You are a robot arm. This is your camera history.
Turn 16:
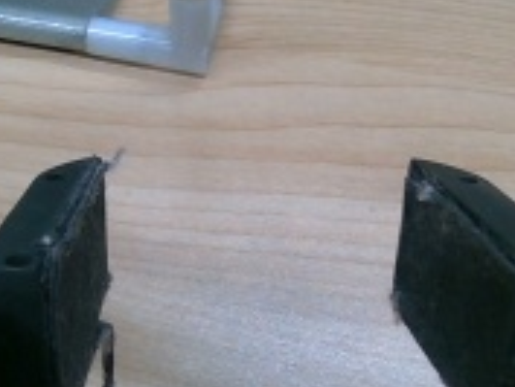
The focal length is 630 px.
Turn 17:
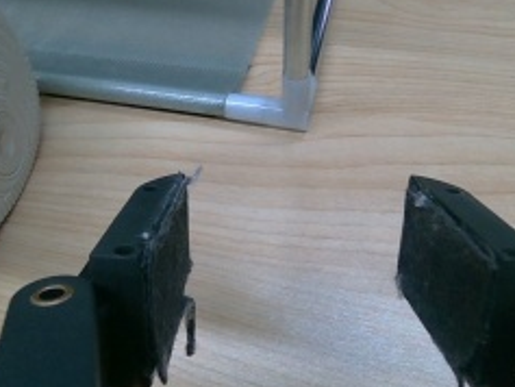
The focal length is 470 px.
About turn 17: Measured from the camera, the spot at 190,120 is 20.7 cm away.
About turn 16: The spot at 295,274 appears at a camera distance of 15.0 cm.
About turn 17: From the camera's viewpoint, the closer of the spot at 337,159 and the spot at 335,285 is the spot at 335,285.
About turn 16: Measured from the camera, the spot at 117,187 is 15.8 cm away.
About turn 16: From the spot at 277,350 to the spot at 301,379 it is 0.8 cm.
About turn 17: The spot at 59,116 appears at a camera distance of 21.1 cm.
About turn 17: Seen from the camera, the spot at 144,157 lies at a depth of 19.4 cm.
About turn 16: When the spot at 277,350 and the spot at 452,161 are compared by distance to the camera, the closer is the spot at 277,350.
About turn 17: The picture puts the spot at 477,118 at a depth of 20.2 cm.
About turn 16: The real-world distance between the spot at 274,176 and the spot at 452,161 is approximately 4.9 cm.
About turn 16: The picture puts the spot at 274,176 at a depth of 16.6 cm.
